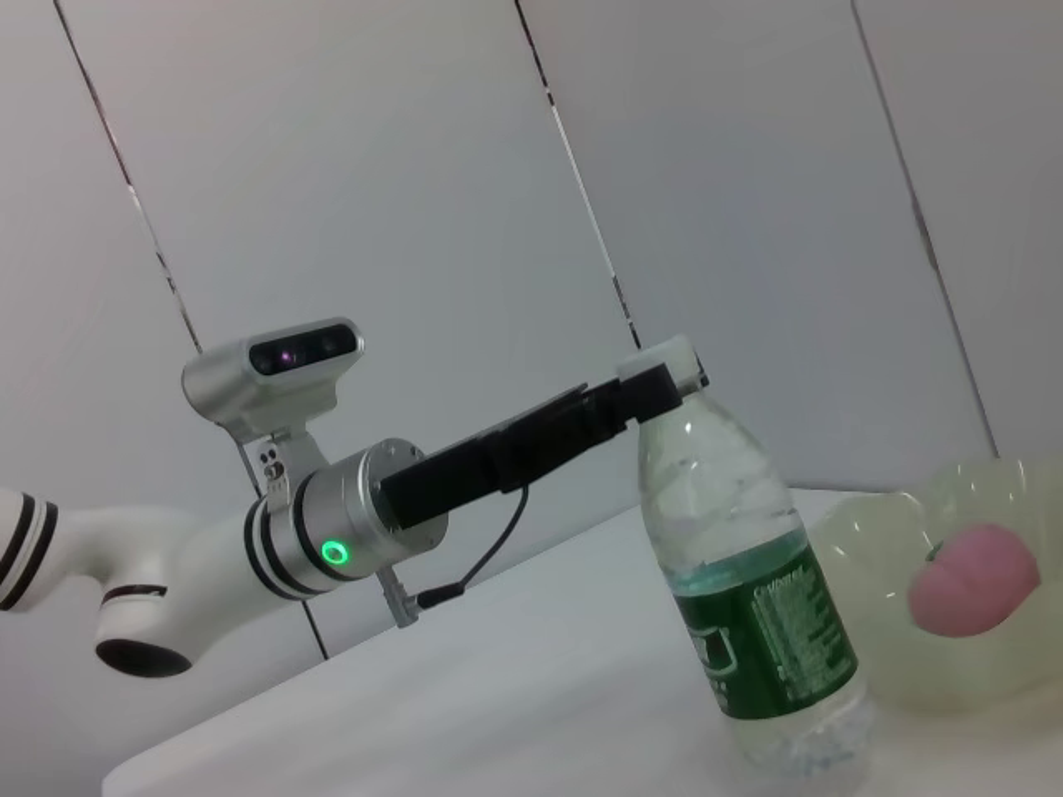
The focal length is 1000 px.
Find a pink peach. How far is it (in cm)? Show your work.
Pixel: (972, 583)
Endpoints: (925, 630), (1019, 536)
Apparent size = sqrt((1019 - 925)^2 + (630 - 536)^2) = 133 px
Actual size ≈ 6.6 cm
Depth = focal length * actual size / apparent size = 1000 * 6.6 / 133 = 49.6 cm
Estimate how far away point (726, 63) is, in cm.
76.7
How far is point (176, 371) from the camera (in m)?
0.881
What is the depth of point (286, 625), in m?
0.902
